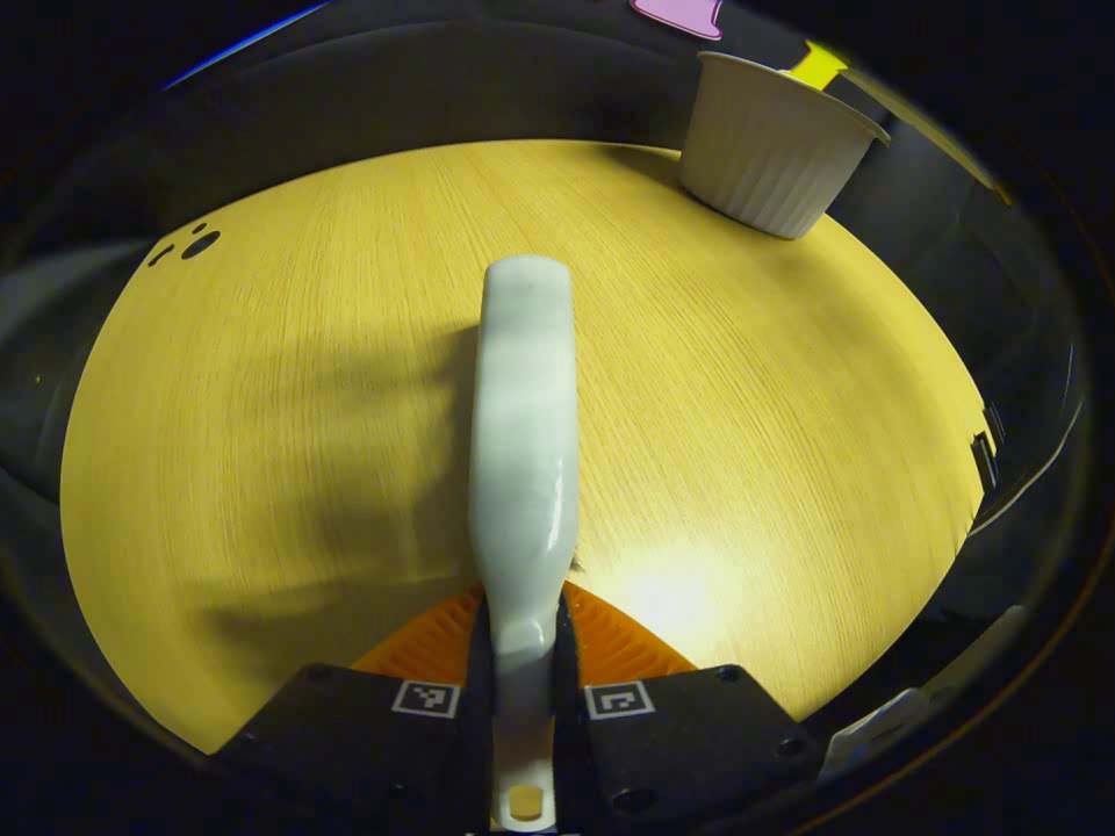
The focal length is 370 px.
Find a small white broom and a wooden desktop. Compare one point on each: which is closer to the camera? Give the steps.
Small white broom: at (526, 430), depth: about 11.4 cm
Wooden desktop: at (264, 382), depth: about 17.6 cm
Compare the depths: 11.4 < 17.6
Closer: small white broom
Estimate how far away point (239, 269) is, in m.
0.22
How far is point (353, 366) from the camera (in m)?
0.18
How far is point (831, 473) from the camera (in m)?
0.16
